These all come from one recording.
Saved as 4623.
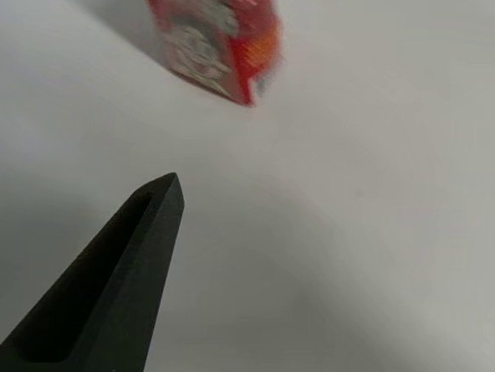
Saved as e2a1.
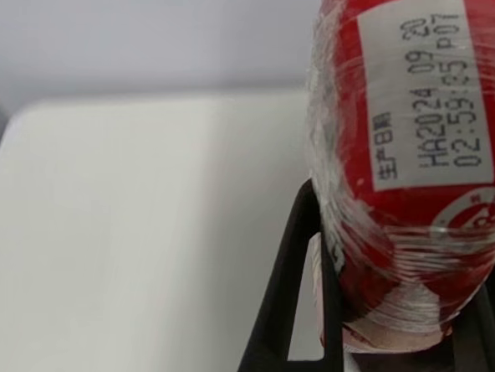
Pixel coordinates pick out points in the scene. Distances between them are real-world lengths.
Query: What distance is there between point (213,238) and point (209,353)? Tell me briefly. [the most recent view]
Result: distance from point (213,238) to point (209,353) is roughly 3.4 inches
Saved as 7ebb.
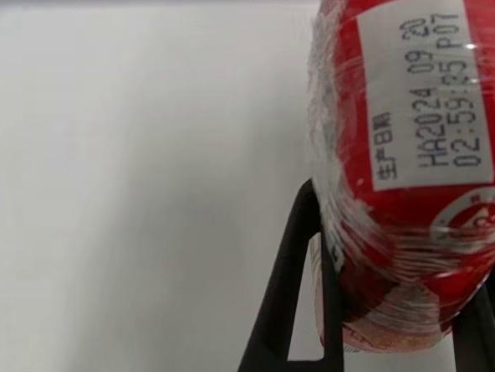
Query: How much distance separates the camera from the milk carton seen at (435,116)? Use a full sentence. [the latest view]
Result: The depth at the milk carton seen at (435,116) is 2.4 inches.
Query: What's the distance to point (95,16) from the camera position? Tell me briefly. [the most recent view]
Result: Point (95,16) appears at a camera distance of 13.1 inches.
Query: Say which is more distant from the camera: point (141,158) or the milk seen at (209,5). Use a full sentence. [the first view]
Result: Comparing how far point (141,158) and the milk seen at (209,5) are from the camera, the farther is point (141,158).
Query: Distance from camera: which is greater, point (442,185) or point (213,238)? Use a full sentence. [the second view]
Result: Between point (442,185) and point (213,238), the one lying at greater depth is point (213,238).
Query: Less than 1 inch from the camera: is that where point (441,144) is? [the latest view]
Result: no
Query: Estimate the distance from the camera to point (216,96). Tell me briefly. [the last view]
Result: The distance between the lens and point (216,96) is 11.2 inches.
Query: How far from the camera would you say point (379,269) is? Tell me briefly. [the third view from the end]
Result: Point (379,269) sits 9.1 inches from the camera.
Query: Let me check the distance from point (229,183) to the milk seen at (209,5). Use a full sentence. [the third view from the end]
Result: The segment joining point (229,183) and the milk seen at (209,5) has a length of 3.1 inches.
